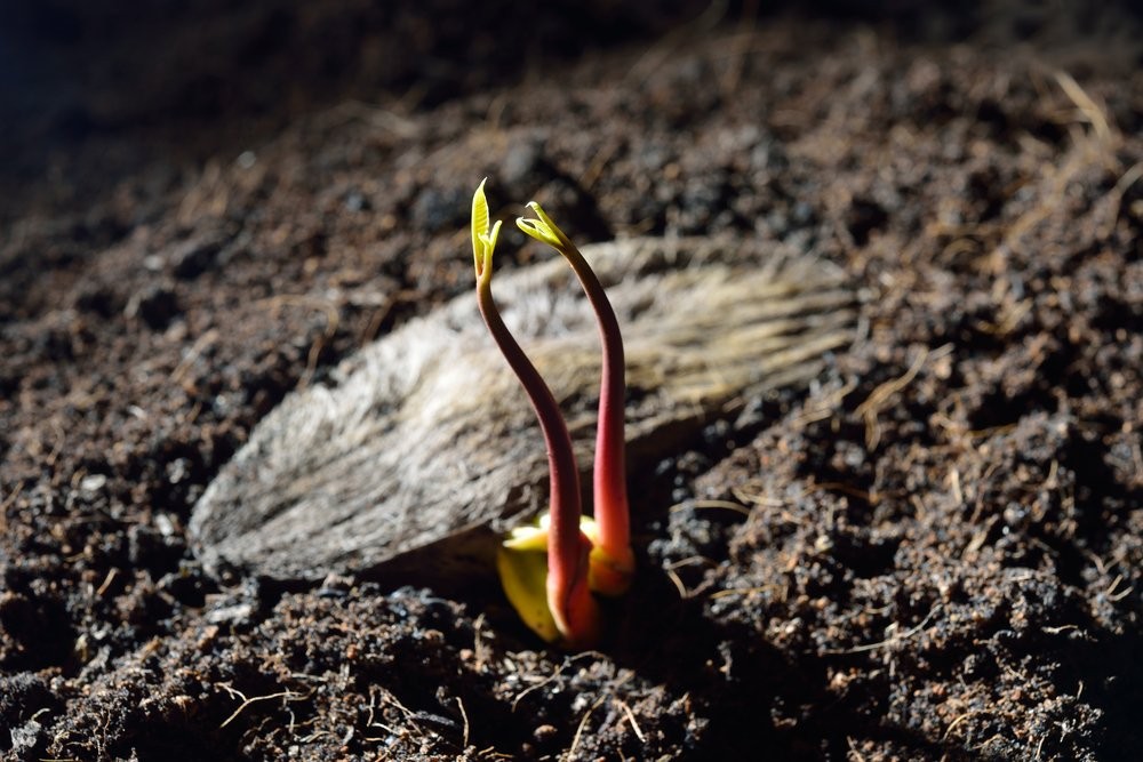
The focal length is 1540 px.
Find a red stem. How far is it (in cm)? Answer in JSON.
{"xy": [559, 465], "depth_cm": 28.1}
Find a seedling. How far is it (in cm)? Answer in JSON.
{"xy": [565, 521], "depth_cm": 28.8}
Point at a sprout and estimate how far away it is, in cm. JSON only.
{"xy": [561, 521], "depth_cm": 28.8}
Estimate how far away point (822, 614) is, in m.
0.30
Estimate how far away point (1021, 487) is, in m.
0.32
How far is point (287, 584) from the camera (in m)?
0.31
